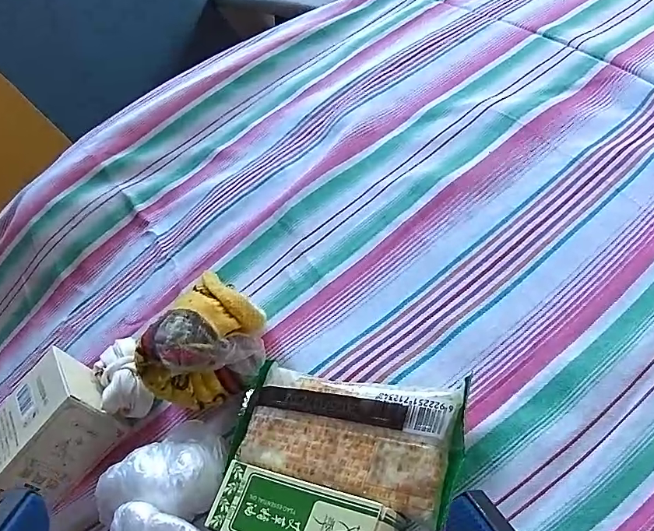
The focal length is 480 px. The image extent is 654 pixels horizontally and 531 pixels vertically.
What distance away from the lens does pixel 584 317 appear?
0.185 m

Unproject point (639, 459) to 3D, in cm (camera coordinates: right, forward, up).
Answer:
(12.1, 14.1, -6.4)

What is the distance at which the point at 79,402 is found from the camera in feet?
0.723

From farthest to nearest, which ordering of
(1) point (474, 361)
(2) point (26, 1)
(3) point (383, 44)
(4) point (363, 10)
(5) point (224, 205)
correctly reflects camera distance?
(2) point (26, 1) > (4) point (363, 10) > (3) point (383, 44) > (5) point (224, 205) > (1) point (474, 361)

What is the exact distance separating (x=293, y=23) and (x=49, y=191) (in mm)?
284

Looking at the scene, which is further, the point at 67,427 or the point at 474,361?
the point at 67,427

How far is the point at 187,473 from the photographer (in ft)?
0.590

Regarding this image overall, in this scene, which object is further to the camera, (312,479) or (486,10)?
(486,10)

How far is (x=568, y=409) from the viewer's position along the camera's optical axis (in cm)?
16.4

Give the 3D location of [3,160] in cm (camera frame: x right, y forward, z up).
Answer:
(-58.4, 73.2, 22.5)

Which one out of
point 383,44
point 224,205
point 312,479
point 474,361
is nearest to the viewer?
point 312,479

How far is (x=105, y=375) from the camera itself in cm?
24.7

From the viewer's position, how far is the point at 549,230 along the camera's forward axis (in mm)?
218

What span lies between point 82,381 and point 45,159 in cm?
70.6

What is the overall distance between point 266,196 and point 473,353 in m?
0.178

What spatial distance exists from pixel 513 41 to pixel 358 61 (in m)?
0.128

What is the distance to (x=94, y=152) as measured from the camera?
389 millimetres

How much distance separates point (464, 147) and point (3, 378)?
401 mm

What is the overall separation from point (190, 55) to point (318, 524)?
85.3cm

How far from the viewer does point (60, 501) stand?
23.7cm

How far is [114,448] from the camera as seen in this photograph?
24.6cm

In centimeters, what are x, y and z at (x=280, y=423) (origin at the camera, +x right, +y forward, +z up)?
(-1.9, 19.0, -6.5)
